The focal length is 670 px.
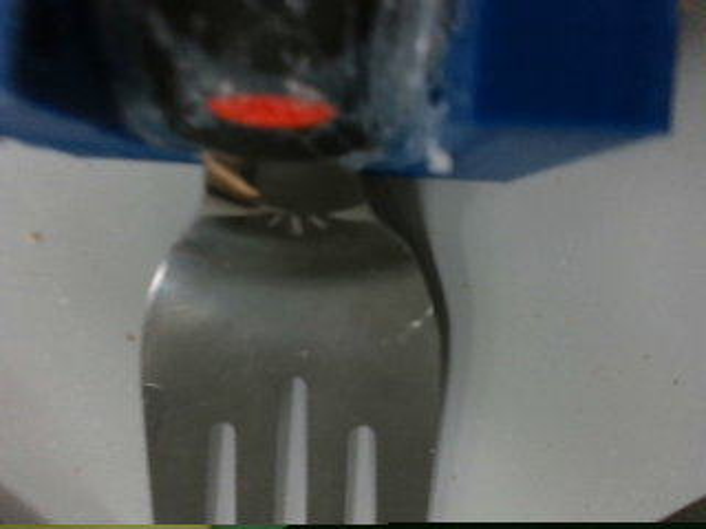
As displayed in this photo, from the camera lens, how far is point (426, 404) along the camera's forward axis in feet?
0.295

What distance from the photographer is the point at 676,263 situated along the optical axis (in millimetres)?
95

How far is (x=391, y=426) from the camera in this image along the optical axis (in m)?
0.091

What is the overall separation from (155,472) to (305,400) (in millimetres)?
26

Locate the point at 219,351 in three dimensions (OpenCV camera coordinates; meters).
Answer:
(-0.018, 0.011, 0.086)

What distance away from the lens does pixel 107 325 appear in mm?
97

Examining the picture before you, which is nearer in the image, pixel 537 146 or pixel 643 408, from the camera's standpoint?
pixel 537 146

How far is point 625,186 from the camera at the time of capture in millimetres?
91

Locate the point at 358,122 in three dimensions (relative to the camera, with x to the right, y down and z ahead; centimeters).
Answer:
(0.0, -1.1, 5.3)

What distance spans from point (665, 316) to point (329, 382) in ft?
0.163

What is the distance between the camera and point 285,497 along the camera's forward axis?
95 mm

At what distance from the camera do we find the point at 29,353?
0.323 feet

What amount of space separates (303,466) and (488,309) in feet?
0.112

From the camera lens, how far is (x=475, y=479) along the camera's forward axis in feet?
0.352

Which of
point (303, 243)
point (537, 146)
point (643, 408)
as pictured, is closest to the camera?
point (537, 146)

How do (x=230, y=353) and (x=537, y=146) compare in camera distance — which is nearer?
(x=537, y=146)

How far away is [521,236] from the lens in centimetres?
9.4

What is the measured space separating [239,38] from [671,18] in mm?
27

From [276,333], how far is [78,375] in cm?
3.5

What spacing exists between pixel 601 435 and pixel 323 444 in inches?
1.74

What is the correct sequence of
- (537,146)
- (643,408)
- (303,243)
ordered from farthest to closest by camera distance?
(643,408)
(303,243)
(537,146)

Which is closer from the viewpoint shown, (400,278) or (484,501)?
(400,278)

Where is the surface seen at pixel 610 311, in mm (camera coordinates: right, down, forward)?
(35, 7, 98)
